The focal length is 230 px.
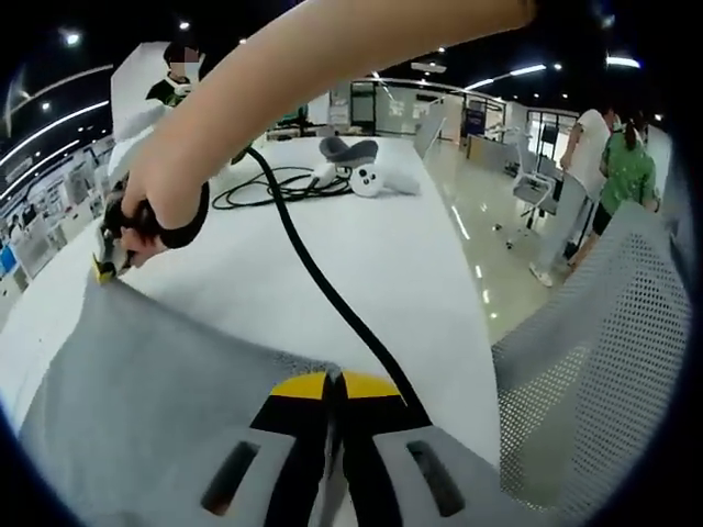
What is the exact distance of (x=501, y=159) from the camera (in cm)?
424.4

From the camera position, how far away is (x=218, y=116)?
7.8 cm

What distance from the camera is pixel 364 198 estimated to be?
0.421 metres

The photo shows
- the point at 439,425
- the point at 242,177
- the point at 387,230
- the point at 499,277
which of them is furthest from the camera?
the point at 499,277

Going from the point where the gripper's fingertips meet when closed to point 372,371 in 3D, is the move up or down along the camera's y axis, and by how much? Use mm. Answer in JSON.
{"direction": "down", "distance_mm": 25}

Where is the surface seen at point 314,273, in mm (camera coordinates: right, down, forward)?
(-30, 7, 238)

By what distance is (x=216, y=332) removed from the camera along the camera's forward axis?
17.9 centimetres

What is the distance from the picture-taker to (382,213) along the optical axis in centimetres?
36.7

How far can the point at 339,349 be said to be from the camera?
0.171 metres

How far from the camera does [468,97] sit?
4.379m

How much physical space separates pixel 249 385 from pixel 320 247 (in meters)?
0.184

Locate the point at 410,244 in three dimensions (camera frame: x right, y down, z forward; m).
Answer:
(0.085, -0.029, 0.291)

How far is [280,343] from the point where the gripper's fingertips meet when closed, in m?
0.071

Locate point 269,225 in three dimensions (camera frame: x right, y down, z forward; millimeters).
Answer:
(-112, -62, 336)

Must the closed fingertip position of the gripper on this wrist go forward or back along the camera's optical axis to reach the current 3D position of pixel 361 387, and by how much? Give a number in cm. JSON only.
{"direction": "back", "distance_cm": 3.5}

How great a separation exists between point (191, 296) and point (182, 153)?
176 millimetres

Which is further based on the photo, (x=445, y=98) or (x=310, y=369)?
(x=445, y=98)

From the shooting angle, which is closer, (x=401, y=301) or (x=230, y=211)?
(x=401, y=301)

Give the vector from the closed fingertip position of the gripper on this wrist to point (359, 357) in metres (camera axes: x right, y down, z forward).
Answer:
(0.014, 0.017, 0.041)

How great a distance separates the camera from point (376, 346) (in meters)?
0.172

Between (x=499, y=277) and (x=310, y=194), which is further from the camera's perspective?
(x=499, y=277)

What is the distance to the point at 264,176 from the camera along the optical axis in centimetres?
57.0

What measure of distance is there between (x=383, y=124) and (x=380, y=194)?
613.7 cm

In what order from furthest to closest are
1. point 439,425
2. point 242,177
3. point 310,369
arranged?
1. point 242,177
2. point 310,369
3. point 439,425

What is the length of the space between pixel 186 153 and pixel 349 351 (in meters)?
0.169

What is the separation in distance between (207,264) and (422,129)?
1.233m

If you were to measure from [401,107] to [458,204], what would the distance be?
4.115m
